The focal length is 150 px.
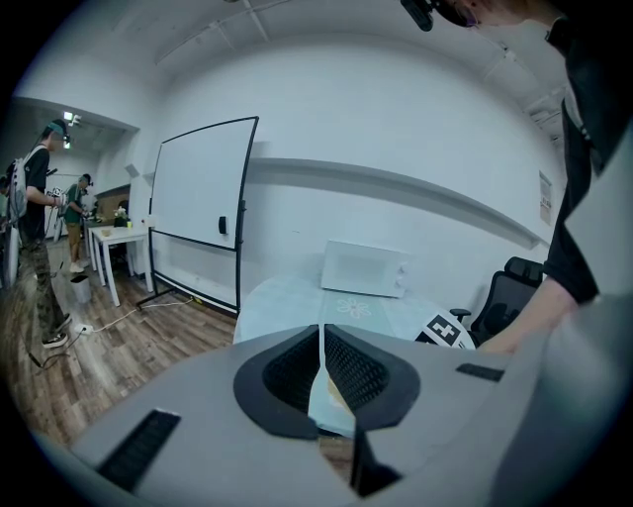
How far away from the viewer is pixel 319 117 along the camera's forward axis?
31.90 inches

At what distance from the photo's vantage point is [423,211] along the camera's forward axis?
93.3 centimetres

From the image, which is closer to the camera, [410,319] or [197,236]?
[410,319]

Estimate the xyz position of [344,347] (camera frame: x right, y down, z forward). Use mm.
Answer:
(16, 54, 77)

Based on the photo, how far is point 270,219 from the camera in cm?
113.7

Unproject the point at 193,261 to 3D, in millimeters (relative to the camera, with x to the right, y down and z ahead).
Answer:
(-1318, 102, 1318)

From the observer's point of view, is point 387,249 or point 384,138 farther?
point 384,138

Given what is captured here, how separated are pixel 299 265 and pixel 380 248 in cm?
66.2

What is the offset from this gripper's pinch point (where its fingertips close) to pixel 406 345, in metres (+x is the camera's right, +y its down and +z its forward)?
(0.039, -0.005, -0.046)

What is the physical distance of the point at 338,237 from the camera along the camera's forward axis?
1073 mm

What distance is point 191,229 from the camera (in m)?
0.92

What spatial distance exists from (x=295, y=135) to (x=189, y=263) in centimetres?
162.0

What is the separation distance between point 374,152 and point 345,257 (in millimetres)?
696

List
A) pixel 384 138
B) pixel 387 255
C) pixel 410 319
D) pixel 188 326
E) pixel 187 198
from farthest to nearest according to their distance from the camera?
pixel 188 326, pixel 187 198, pixel 384 138, pixel 387 255, pixel 410 319

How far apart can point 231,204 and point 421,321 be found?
1198 mm

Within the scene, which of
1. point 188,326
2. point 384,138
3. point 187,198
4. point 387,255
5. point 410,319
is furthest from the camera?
point 188,326

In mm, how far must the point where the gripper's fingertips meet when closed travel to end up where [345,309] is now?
525

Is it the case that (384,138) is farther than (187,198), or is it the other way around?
(187,198)

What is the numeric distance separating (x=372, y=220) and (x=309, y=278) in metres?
0.60

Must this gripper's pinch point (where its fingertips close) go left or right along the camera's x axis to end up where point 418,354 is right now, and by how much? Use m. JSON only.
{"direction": "right", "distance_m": 0.039}

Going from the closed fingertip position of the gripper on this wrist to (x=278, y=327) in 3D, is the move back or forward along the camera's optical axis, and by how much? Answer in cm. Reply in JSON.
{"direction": "forward", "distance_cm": 31.9}

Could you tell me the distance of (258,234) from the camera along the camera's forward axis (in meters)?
1.17

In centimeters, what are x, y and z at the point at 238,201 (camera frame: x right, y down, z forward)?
(-48.6, -31.4, 83.6)

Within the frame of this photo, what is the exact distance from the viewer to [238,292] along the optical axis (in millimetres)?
950

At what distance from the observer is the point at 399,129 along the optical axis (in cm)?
74.6

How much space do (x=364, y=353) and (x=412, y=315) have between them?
2.302 feet

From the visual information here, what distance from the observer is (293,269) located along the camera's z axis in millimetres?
1176
